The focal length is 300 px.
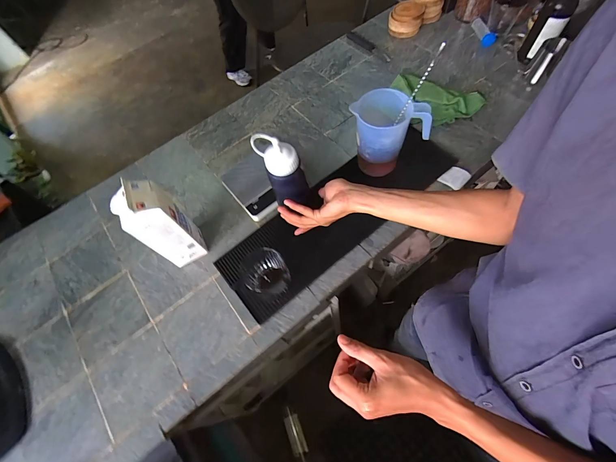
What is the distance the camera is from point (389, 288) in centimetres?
141.5

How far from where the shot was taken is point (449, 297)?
0.499 meters

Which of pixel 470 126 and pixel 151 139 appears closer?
pixel 470 126

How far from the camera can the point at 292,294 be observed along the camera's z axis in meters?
0.622

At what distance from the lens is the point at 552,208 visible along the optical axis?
0.285 meters

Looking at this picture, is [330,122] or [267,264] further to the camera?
[330,122]

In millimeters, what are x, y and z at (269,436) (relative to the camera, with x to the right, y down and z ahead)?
(-162, 856, 1244)

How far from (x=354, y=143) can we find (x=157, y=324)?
62.8 centimetres

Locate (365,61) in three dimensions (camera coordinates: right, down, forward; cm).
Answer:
(17.2, -50.9, 89.4)

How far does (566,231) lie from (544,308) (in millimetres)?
91

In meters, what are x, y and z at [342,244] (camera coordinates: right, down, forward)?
(0.076, 0.029, 0.657)

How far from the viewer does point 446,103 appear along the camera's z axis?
0.789 meters

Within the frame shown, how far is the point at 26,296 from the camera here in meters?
0.679

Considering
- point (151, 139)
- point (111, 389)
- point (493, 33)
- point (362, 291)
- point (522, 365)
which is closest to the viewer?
point (522, 365)

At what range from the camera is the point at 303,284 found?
63.2 centimetres

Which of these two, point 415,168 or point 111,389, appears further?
point 415,168

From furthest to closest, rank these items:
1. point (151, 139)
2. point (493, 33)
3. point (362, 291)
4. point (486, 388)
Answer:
point (151, 139) > point (362, 291) > point (493, 33) > point (486, 388)

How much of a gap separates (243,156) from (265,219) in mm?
205

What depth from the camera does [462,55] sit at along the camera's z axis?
87.2 cm

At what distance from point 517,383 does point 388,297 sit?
1.097 meters

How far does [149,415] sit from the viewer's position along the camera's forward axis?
21.50 inches

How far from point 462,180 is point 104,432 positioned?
35.10 inches

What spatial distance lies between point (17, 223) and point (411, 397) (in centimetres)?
142.3
